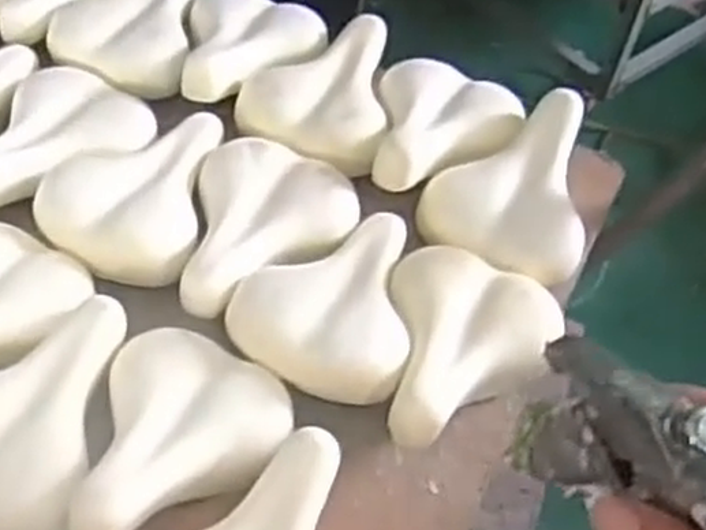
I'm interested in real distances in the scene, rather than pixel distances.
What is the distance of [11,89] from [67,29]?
12.0 centimetres

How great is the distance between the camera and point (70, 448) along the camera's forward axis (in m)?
0.853

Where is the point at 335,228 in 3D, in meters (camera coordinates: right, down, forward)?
(-0.022, -0.038, 1.079)

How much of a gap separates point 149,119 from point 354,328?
36.1 centimetres

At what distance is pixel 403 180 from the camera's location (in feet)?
3.573

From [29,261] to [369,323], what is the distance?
0.347 meters

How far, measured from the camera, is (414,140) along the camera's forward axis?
1150 mm

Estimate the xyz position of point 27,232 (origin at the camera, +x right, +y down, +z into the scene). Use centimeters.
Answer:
(-33.7, -3.3, 102.2)

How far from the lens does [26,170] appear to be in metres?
1.036

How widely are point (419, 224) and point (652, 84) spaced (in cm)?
86.3

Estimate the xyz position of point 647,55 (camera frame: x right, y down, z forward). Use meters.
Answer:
(0.516, -0.372, 1.882)

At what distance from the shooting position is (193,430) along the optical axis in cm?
88.2

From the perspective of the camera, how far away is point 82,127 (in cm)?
109.7

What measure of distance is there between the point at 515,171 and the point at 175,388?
460mm

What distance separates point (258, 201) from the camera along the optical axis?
3.494ft

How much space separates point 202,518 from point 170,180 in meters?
0.361

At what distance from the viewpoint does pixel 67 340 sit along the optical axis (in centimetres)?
89.3

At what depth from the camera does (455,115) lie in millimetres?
1180
